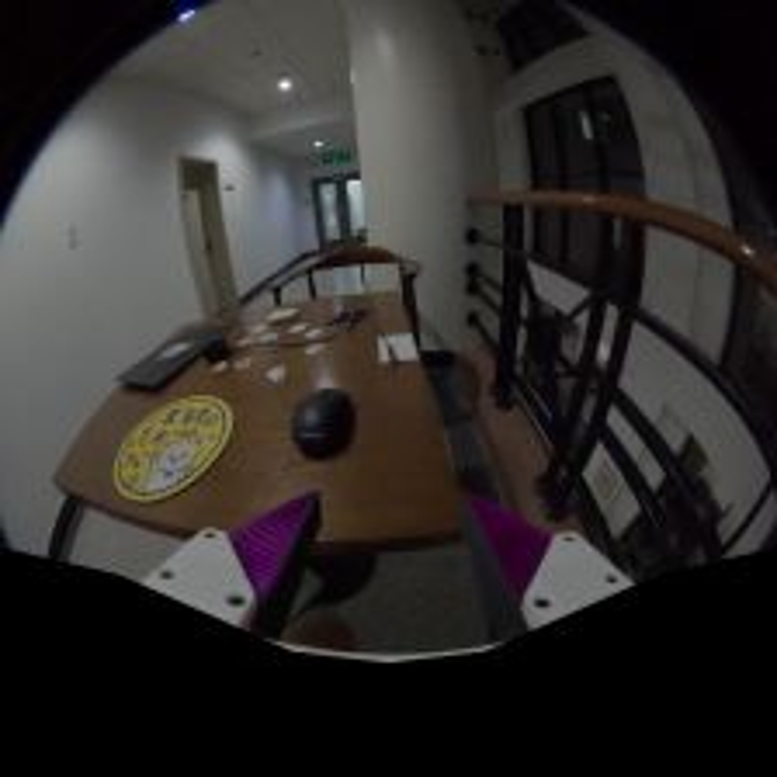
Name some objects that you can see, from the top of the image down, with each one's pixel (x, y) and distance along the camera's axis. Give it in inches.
1. wooden chair: [359, 258]; 55.7 in
2. small white paper piece: [404, 348]; 20.2 in
3. black laptop: [185, 348]; 23.7 in
4. black computer mouse: [324, 421]; 12.4 in
5. yellow round mouse pad: [178, 442]; 13.2 in

